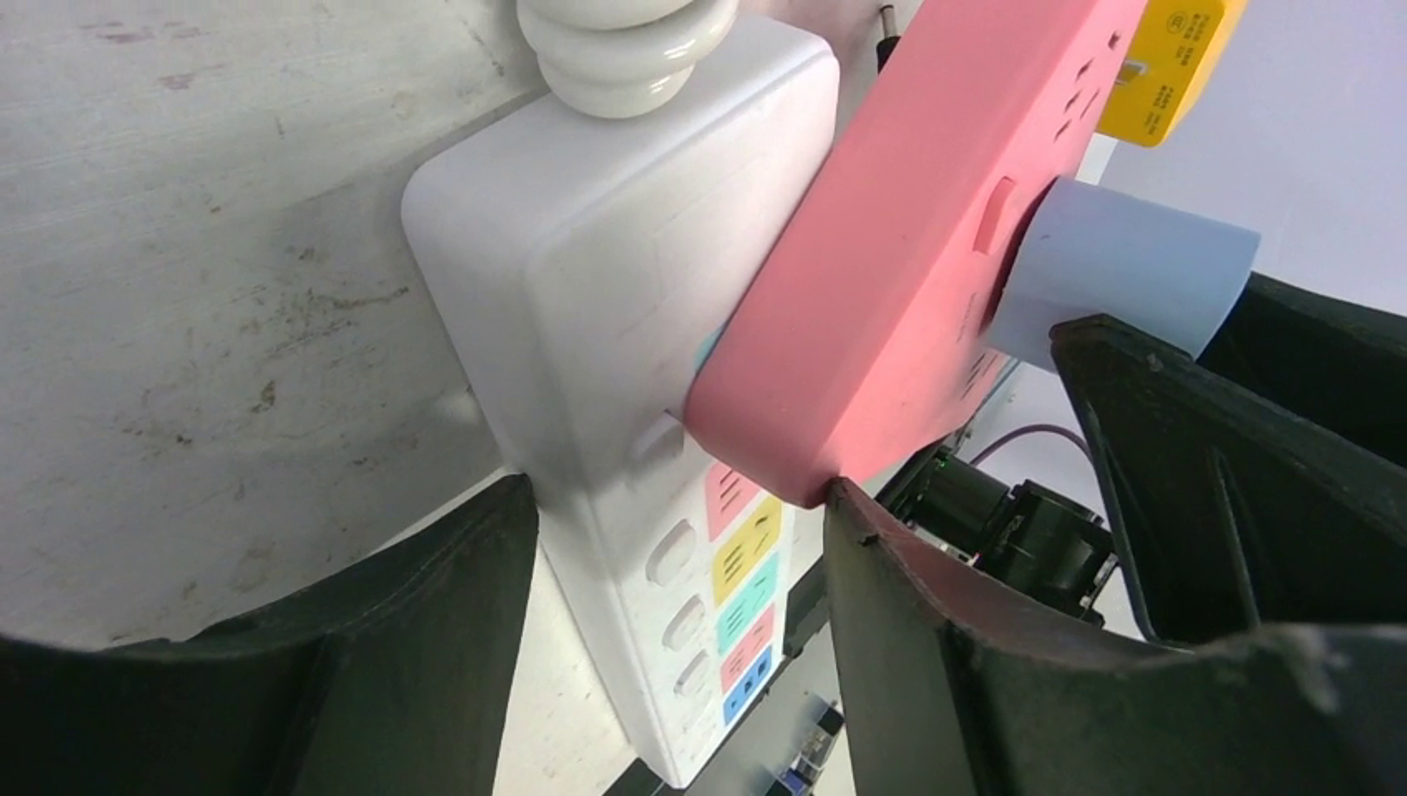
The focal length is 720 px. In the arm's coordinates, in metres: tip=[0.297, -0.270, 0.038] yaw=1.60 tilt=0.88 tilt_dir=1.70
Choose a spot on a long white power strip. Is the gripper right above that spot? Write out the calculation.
Long white power strip: at (593, 224)
Spot straight below the gripper: (665, 481)
Error right in the picture ~ -0.010 m
Error up in the picture ~ 0.065 m
Picture right, in the arm's axes = (cos(yaw), sin(yaw)) = (cos(1.60), sin(1.60)) = (-0.029, 1.000)
Picture up, in the arm's axes = (-sin(yaw), cos(yaw)) = (-1.000, -0.029)
Move = error right * picture right + error up * picture up = -0.010 * (-0.029, 1.000) + 0.065 * (-1.000, -0.029) = (-0.065, -0.012) m
New position = tip + move = (0.297, -0.270) + (-0.065, -0.012) = (0.232, -0.282) m
Distance to move = sqrt((-0.065)**2 + (-0.012)**2) = 0.066 m
Lined up (within 0.02 m)? 0.066 >= 0.02, so no
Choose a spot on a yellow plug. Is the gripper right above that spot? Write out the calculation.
Yellow plug: at (1180, 70)
Spot straight below the gripper: (665, 481)
Error right in the picture ~ 0.284 m
Error up in the picture ~ 0.007 m
Picture right, in the arm's axes = (cos(yaw), sin(yaw)) = (cos(1.60), sin(1.60)) = (-0.029, 1.000)
Picture up, in the arm's axes = (-sin(yaw), cos(yaw)) = (-1.000, -0.029)
Move = error right * picture right + error up * picture up = 0.284 * (-0.029, 1.000) + 0.007 * (-1.000, -0.029) = (-0.015, 0.284) m
New position = tip + move = (0.297, -0.270) + (-0.015, 0.284) = (0.282, 0.014) m
Distance to move = sqrt((-0.015)**2 + 0.284**2) = 0.284 m
Lined up (within 0.02 m)? 0.284 >= 0.02, so no
